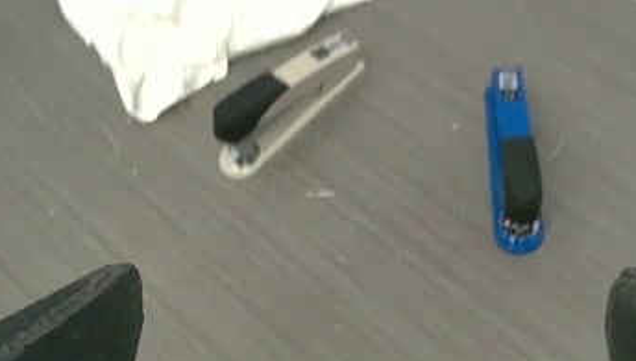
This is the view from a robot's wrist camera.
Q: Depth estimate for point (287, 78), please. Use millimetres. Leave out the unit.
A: 634
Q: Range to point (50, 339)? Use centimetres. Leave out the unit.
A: 11.3
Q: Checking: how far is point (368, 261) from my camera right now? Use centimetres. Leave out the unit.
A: 60.2
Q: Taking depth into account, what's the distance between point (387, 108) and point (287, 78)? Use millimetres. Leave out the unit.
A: 93
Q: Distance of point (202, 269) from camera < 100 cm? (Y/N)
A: Y
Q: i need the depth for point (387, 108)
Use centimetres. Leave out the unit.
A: 67.3
